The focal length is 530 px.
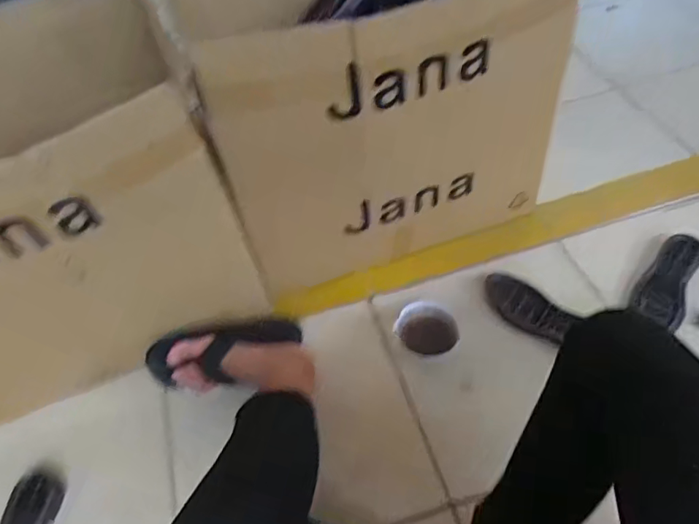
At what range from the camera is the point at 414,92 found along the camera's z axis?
2.513 ft

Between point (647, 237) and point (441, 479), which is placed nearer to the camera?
point (441, 479)

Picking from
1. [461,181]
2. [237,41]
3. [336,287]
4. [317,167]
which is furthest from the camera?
[336,287]

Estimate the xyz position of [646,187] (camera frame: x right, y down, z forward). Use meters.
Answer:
(0.646, -0.161, 1.157)

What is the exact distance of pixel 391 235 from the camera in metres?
1.01

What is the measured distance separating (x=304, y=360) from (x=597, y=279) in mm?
587

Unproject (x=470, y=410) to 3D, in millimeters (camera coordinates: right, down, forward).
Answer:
(201, 246, 883)

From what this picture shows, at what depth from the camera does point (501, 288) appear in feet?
3.30

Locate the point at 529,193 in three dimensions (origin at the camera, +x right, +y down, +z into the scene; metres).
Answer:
(0.364, -0.139, 1.075)

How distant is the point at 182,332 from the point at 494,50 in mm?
641

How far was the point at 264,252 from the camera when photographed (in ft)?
3.18

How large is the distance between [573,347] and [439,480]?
0.29 metres

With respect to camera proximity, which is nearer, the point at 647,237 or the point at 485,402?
the point at 485,402

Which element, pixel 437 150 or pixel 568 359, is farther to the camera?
pixel 437 150

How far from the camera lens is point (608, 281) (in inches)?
40.65

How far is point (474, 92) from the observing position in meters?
0.82

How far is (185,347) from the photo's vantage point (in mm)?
863

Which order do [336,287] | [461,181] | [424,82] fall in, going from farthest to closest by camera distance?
1. [336,287]
2. [461,181]
3. [424,82]

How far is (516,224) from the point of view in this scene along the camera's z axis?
112.2 centimetres

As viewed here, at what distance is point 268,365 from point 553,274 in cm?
57.2

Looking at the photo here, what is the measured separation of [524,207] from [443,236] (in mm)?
183

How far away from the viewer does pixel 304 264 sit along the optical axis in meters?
1.01

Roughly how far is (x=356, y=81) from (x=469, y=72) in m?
0.19
